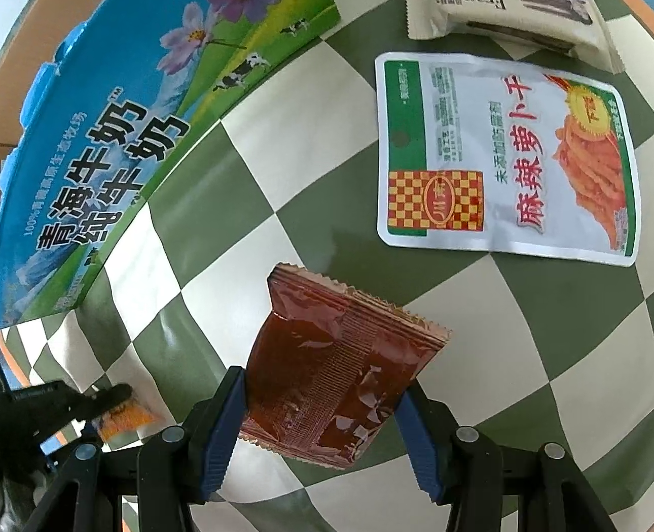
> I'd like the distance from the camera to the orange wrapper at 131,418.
21.3 cm
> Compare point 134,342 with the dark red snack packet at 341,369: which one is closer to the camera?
the dark red snack packet at 341,369
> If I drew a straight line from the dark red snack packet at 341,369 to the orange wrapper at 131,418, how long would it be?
23.0 cm
